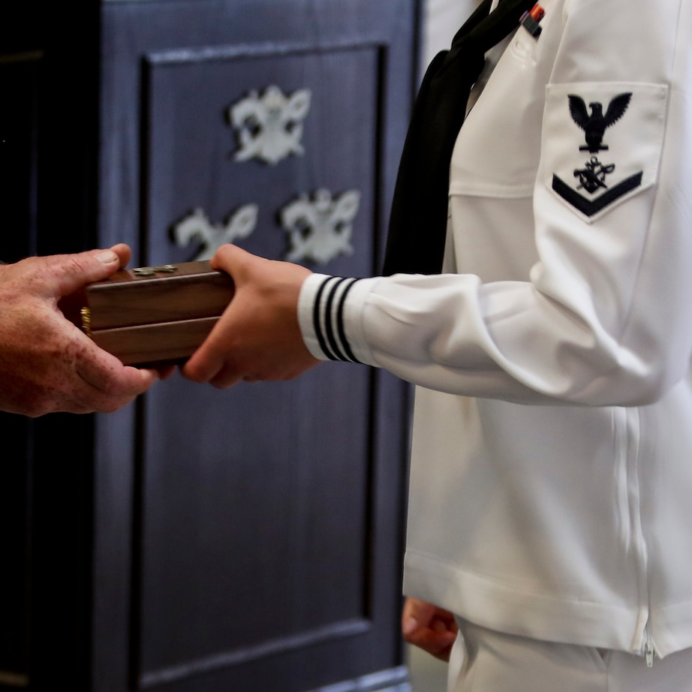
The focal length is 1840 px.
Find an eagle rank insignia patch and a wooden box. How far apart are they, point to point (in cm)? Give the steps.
Eagle rank insignia patch: pixel (603, 142), depth ≈ 131.1 cm
Wooden box: pixel (155, 311), depth ≈ 153.5 cm
Gap across the image ≈ 33.8 cm
Depth gap = 153.5 - 131.1 = 22.4 cm
Straight-line distance = √(gap across the image² + depth gap²) = √(33.8² + 22.4²) = 40.5 cm
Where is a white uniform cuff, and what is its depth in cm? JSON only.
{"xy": [332, 317], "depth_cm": 140.8}
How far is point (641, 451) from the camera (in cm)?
138.4
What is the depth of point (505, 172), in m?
1.404
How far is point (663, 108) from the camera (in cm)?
129.6
